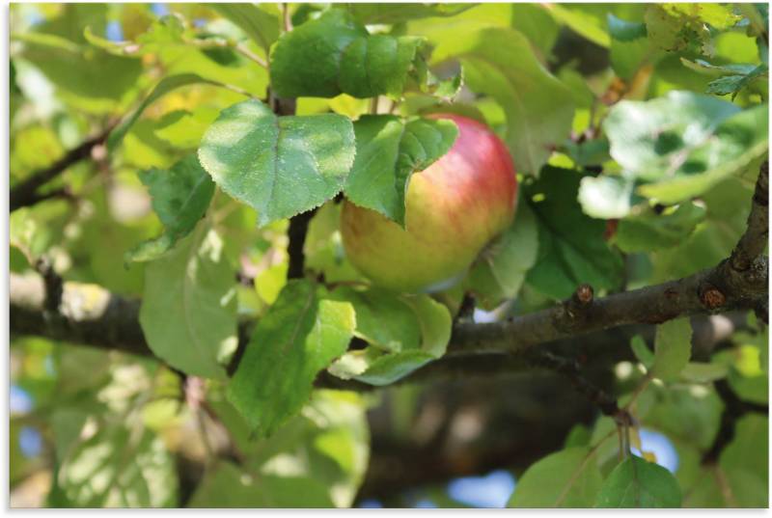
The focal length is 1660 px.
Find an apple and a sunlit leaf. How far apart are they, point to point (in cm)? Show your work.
Apple: pixel (437, 216), depth ≈ 62.5 cm
Sunlit leaf: pixel (278, 158), depth ≈ 54.1 cm
Gap in the image plane ≈ 5.7 cm
Depth gap = 62.5 - 54.1 = 8.4 cm
Total distance = sqrt(gap in the image plane^2 + depth gap^2) = sqrt(5.7^2 + 8.4^2) = 10.2 cm
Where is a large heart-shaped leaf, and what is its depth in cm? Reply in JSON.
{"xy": [289, 355], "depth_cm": 61.5}
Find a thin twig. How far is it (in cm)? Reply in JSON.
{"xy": [52, 172], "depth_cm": 81.3}
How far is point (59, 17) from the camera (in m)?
0.874
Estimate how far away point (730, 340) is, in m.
0.818
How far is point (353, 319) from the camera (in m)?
0.614
